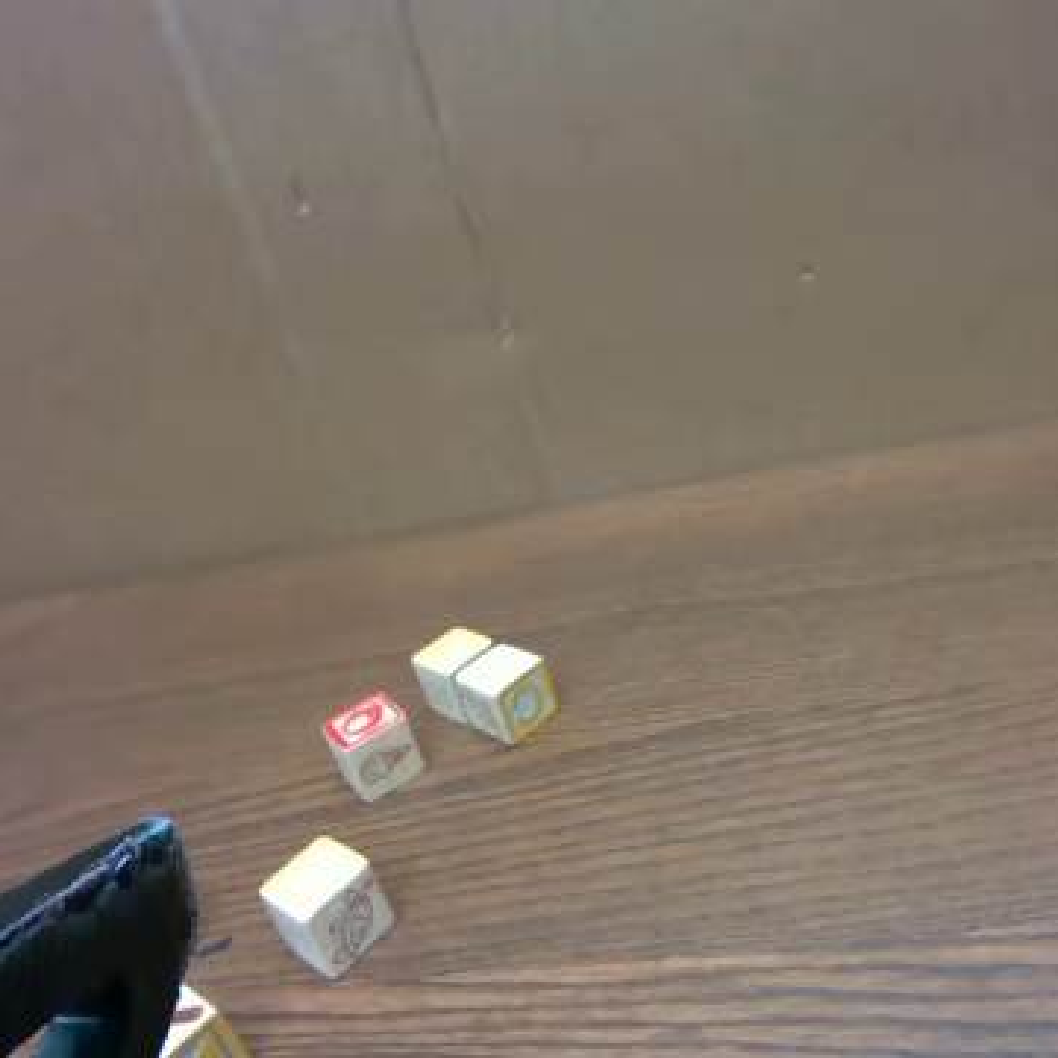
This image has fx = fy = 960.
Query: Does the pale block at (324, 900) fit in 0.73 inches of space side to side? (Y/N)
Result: N
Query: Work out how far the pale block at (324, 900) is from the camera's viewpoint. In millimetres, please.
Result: 324 millimetres
